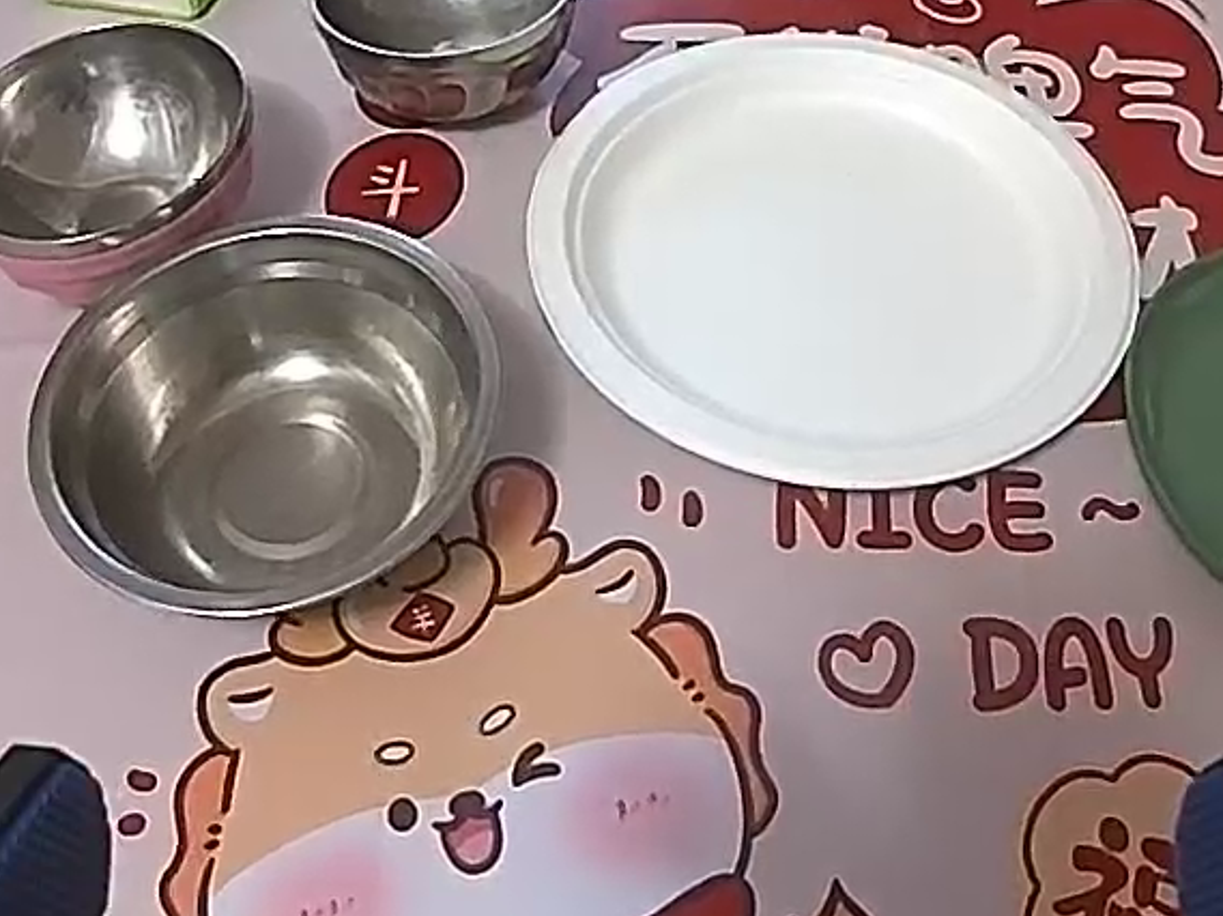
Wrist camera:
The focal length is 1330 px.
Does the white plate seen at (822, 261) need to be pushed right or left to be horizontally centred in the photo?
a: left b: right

a

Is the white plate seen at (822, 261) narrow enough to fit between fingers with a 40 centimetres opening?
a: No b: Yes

b

